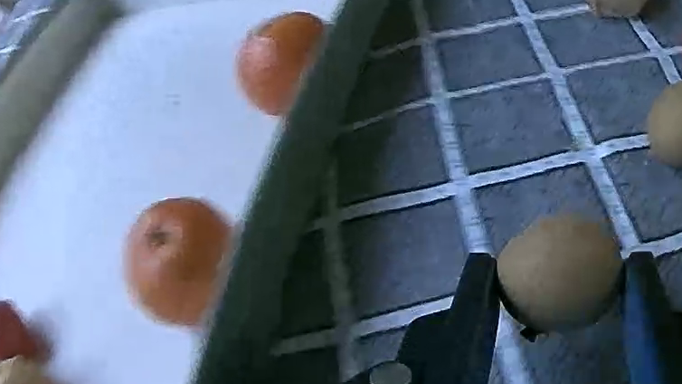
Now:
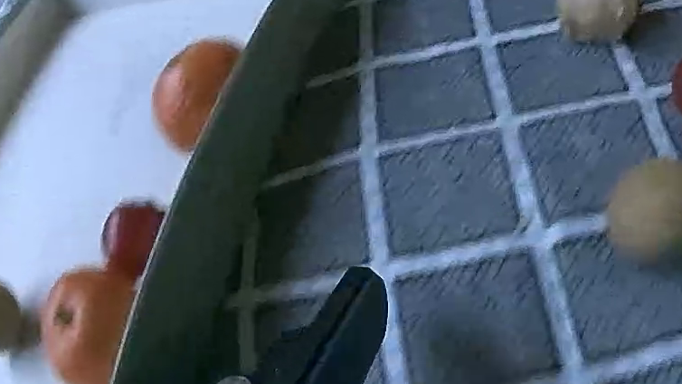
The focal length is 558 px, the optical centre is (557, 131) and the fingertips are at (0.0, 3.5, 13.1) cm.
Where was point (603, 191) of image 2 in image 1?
[637, 122]
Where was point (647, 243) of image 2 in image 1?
[680, 147]
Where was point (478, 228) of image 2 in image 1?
[539, 150]
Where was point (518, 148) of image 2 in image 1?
[566, 92]
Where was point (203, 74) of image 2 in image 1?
[291, 40]
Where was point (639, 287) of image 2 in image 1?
[675, 187]
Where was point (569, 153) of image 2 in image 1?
[607, 94]
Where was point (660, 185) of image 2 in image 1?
out of view
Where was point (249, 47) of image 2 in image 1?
[335, 17]
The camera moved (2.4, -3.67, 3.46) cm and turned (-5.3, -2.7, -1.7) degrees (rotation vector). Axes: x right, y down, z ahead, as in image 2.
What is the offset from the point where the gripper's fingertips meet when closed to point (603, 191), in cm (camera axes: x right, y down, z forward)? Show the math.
Match in image 1: (637, 122)
Lens distortion: small
With the camera's turn undone = (637, 122) rotated by (5.3, 2.7, 1.7) degrees = (666, 73)
Shift in y = 73 − 191 = -118 px
Pixels from centre = 73 − 131 = -58 px
Depth = (focal length × move down − pixels from centre × move ahead) / shift = (558 × (-3.67) − (-58) × 3.46) / (-118) = (-2047.86 − (-200.68)) / (-118) = -1847.18 / (-118) = 15.7 cm
Right of the camera = (x − centre x) × depth / focal length = (603 − 557) × 15.7 / 558 = 1.3 cm
Down from the camera = (y − centre y) × depth / focal length = (191 − 131) × 15.7 / 558 = 1.7 cm
From the fingertips = (right, down, depth) − fingertips = (1.3, 1.7, 15.7) − (0.0, 3.5, 13.1) = (1.3, -1.8, 2.6) cm
Would the fingertips close on that exact spot? no
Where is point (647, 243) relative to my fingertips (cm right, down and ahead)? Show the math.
Match in image 1: (680, 147)
Lens distortion: small
With the camera's turn undone = (680, 147) rotated by (5.3, 2.7, 1.7) degrees = (708, 99)
Shift in y = 99 − 243 = -144 px
Pixels from centre = 99 − 131 = -32 px
Depth = (focal length × move down − pixels from centre × move ahead) / shift = (558 × (-3.67) − (-32) × 3.46) / (-144) = (-2047.86 − (-110.72)) / (-144) = -1937.14 / (-144) = 13.5 cm
Right of the camera = (x − centre x) × depth / focal length = (647 − 557) × 13.5 / 558 = 2.2 cm
Down from the camera = (y − centre y) × depth / focal length = (243 − 131) × 13.5 / 558 = 2.7 cm
From the fingertips = (right, down, depth) − fingertips = (2.2, 2.7, 13.5) − (0.0, 3.5, 13.1) = (2.2, -0.8, 0.4) cm
Would the fingertips close on that exact spot? maybe
